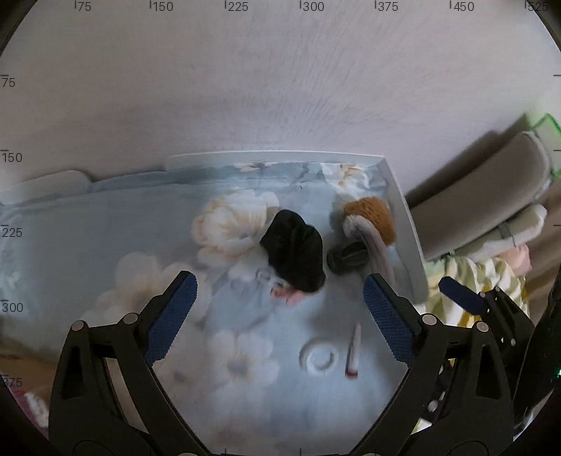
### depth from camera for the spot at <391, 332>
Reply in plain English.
Close to 0.077 m.

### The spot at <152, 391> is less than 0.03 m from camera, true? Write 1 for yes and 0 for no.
0

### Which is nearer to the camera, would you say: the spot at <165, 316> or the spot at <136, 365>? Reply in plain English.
Pretty sure it's the spot at <136, 365>.

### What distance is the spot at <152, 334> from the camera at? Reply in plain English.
I'd estimate 0.067 m.

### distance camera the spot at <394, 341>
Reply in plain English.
0.074 m or so.

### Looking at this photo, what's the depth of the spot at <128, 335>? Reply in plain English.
I'd estimate 0.060 m.

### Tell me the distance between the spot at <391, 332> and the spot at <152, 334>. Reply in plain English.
Approximately 0.100 m.

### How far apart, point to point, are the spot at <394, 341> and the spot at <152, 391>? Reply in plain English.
Approximately 0.093 m.

